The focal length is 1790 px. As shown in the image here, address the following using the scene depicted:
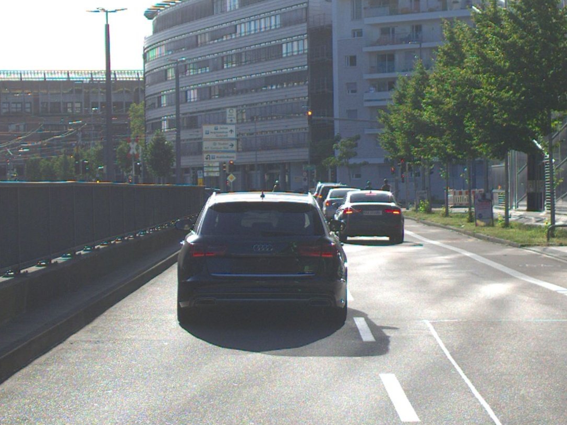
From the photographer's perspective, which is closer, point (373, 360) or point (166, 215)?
point (373, 360)

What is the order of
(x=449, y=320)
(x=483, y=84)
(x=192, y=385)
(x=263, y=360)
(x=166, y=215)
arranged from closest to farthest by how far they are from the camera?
(x=192, y=385)
(x=263, y=360)
(x=449, y=320)
(x=166, y=215)
(x=483, y=84)

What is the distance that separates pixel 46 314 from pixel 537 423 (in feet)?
25.8

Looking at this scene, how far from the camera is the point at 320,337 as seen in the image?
57.0ft

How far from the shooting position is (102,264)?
80.0ft

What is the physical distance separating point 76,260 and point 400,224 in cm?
2592

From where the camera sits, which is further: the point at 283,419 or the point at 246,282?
the point at 246,282

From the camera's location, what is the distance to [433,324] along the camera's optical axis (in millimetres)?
18897

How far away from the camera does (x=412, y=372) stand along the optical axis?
14.2 metres

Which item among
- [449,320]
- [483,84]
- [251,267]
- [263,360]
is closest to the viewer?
[263,360]

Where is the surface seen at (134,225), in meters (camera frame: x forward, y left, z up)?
(31.18, 2.59, -0.22)

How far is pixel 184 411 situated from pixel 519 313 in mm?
9076

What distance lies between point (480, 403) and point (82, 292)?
9857 millimetres

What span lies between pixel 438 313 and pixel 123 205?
9356mm

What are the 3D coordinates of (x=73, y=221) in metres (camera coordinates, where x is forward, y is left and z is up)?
(22.92, 2.69, -0.12)

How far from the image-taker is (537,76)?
45500 millimetres

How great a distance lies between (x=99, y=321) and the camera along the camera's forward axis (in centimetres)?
1907

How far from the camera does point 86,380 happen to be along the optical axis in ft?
44.0

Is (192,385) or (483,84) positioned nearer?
(192,385)

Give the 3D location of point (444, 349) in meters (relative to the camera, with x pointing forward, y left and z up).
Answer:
(16.19, -1.45, -1.23)

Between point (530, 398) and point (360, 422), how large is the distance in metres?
1.74

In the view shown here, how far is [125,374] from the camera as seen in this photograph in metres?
13.9

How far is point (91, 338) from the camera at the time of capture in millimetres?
17076
